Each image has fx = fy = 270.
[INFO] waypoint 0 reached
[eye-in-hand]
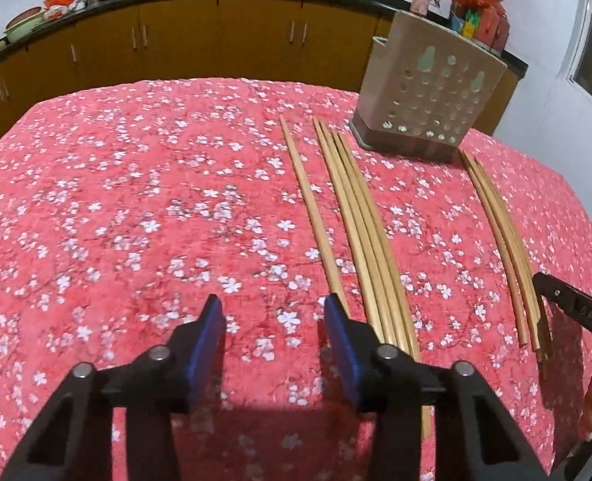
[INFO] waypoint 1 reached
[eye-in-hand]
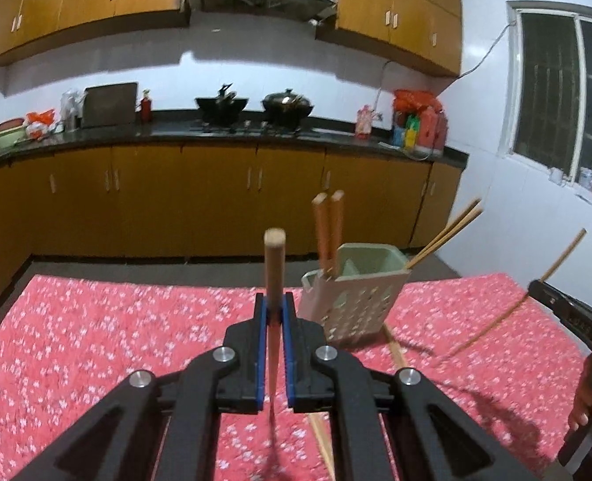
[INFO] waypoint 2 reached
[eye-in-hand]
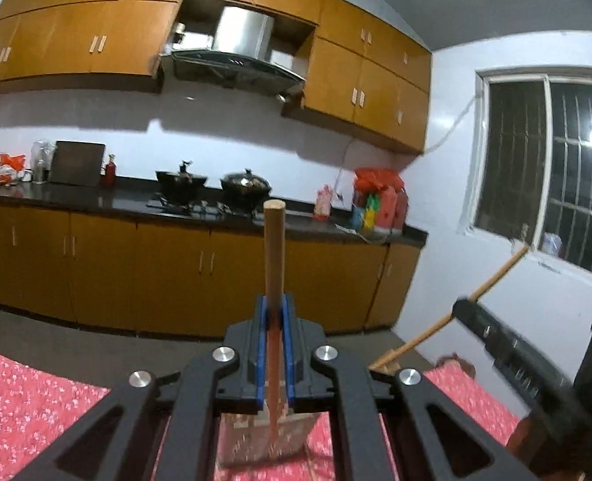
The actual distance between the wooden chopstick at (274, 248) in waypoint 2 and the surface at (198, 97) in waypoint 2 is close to 1892 millimeters.
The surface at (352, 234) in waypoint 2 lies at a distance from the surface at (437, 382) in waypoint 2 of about 1166 millimeters.
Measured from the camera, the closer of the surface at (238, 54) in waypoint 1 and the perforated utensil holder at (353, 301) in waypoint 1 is the perforated utensil holder at (353, 301) in waypoint 1.
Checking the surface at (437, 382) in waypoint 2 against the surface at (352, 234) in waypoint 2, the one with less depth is the surface at (437, 382) in waypoint 2.
